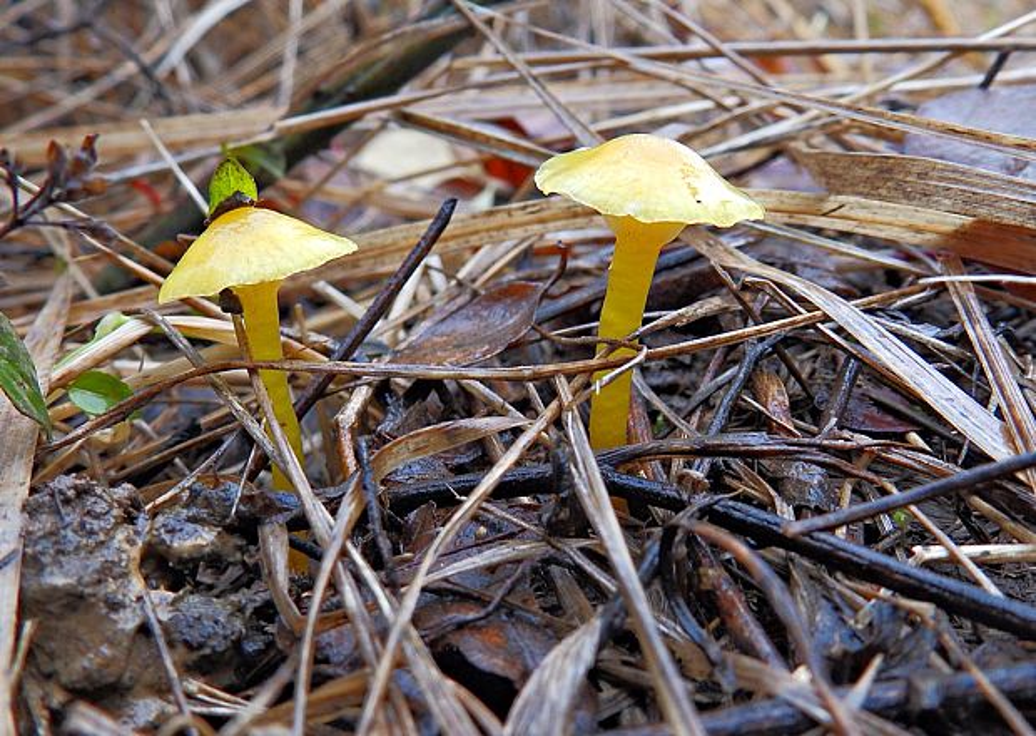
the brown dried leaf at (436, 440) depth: 15.3 centimeters
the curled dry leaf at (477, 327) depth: 17.5 centimeters
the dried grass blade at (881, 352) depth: 15.9 centimeters
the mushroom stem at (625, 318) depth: 15.0 centimeters
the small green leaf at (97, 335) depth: 16.4 centimeters
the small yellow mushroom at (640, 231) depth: 14.3 centimeters
